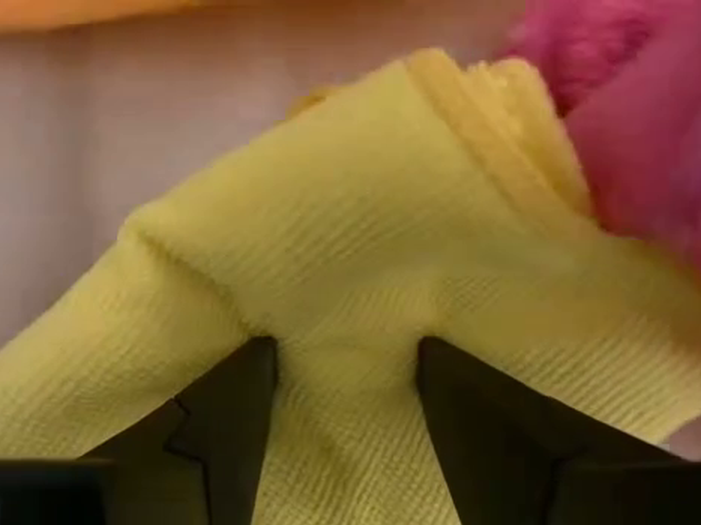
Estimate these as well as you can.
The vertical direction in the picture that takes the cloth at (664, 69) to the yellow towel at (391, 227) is down.
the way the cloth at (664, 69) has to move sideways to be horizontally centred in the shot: left.
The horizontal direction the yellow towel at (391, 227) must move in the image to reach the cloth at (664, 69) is right.
